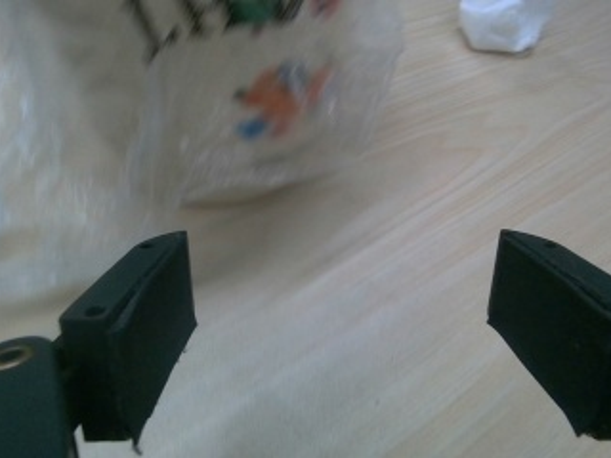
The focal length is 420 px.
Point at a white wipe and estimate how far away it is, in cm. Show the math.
Position in the image: (503, 23)
Edges: (463, 26), (541, 26)
Size in the image = 541 − 463 = 78 px
Physical size ≈ 5.5 cm
Depth = focal length × physical size / size in the image = 420 × 5.5 / 78 = 29.6 cm
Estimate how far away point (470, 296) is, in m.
0.184
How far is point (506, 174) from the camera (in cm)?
22.9
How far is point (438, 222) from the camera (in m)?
0.208
